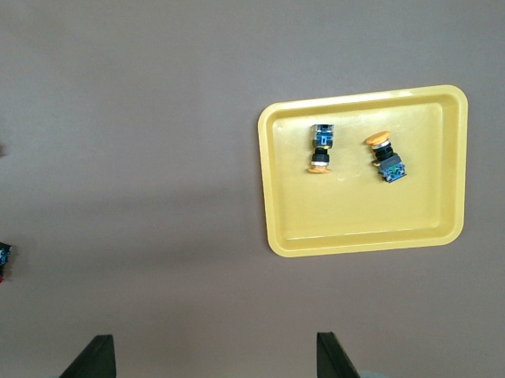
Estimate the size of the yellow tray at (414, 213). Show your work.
True size ≈ 33.4 cm
Opposite edges: (262, 179), (465, 163)
Size in pixels = √((465 − 262)² + (179 − 163)²) = 204 px
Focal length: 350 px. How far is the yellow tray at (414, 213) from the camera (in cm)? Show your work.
Depth = focal length × true size / size in pixels = 350 × 33.4 / 204 = 57.3 cm
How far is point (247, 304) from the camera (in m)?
0.660
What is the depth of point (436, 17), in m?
0.536
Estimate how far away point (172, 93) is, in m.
0.585
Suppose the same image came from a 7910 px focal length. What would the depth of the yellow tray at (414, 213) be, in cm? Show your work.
Depth = focal length × true size / size in pixels = 7910 × 33.4 / 204 = 1295.1 cm
